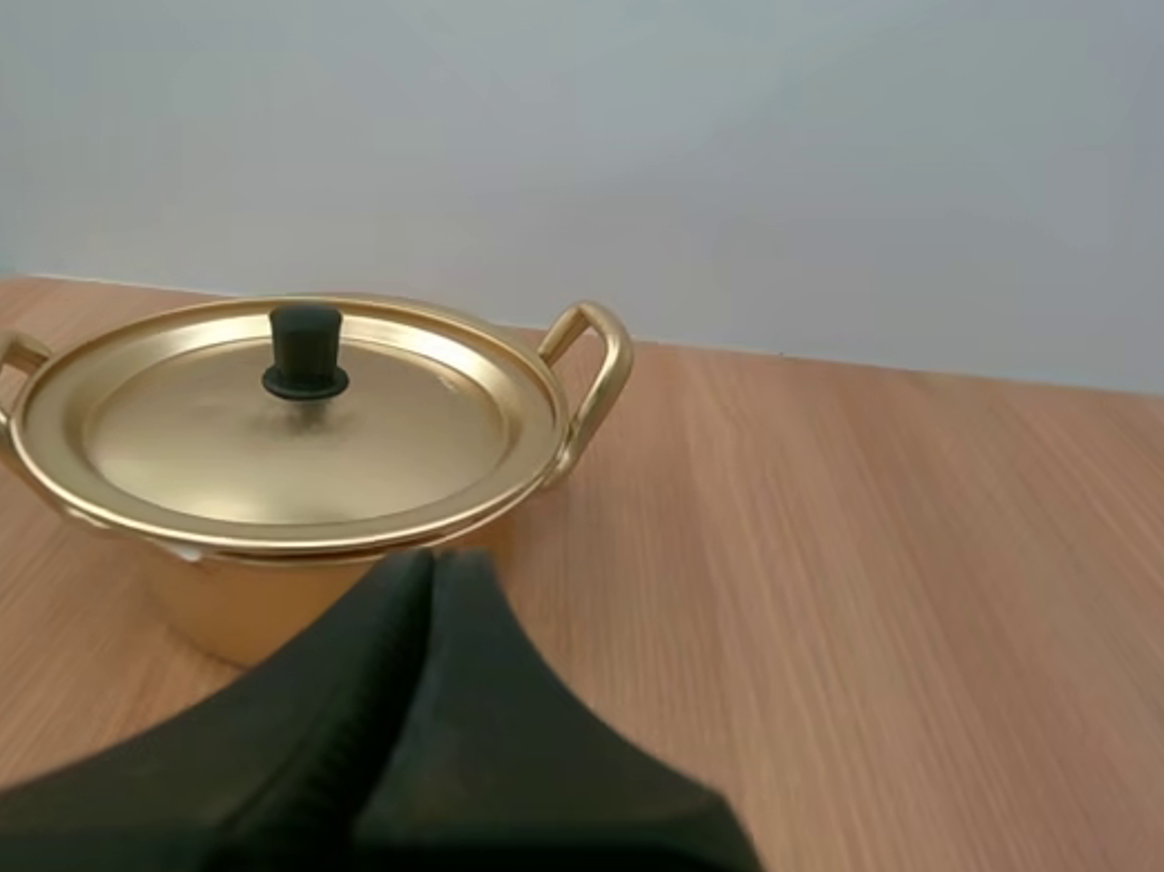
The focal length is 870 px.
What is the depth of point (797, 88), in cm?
42.8
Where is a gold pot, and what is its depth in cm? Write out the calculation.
Location: (282, 440)
Opposite edges: (56, 508), (597, 429)
Size in the image = sqrt((597 - 56)^2 + (508 - 429)^2) = 547 px
Actual size: about 16.3 cm
Depth = focal length * actual size / size in the image = 870 * 16.3 / 547 = 25.9 cm
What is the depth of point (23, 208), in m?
0.489
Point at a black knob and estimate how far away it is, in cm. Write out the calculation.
Location: (306, 373)
Opposite edges: (306, 306), (306, 400)
Size in the image = 400 - 306 = 94 px
Actual size: about 3.0 cm
Depth = focal length * actual size / size in the image = 870 * 3.0 / 94 = 27.8 cm
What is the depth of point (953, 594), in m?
0.336
